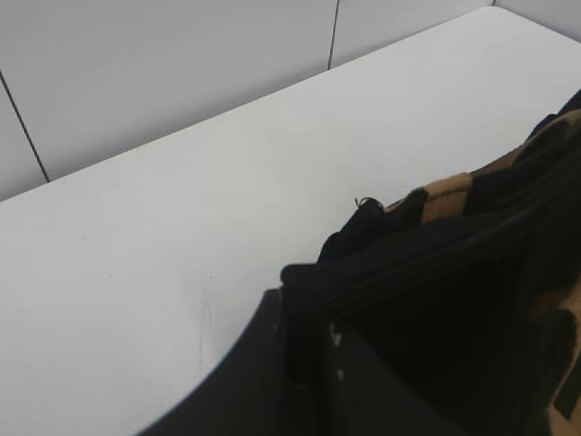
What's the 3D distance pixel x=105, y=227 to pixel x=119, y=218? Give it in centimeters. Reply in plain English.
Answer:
As the crow flies, pixel x=105, y=227 to pixel x=119, y=218 is 1.6 cm.
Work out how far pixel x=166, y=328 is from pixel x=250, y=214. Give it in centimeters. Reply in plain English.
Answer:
Pixel x=166, y=328 and pixel x=250, y=214 are 13.4 cm apart.
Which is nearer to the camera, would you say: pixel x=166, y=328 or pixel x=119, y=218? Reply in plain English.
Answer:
In this photo, of pixel x=166, y=328 and pixel x=119, y=218, the one closer to the camera is pixel x=166, y=328.
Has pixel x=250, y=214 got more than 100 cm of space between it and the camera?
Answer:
no
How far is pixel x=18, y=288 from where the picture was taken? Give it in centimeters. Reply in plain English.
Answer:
From the lens, pixel x=18, y=288 is about 37.3 cm away.
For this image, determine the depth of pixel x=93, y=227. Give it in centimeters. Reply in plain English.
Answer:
By my estimate, pixel x=93, y=227 is 42.0 cm from the camera.
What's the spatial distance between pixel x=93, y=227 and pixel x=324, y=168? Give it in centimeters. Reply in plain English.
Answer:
The straight-line distance between pixel x=93, y=227 and pixel x=324, y=168 is 23.8 cm.
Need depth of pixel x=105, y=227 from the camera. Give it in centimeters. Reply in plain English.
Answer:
The estimated depth of pixel x=105, y=227 from the camera is 42.1 cm.
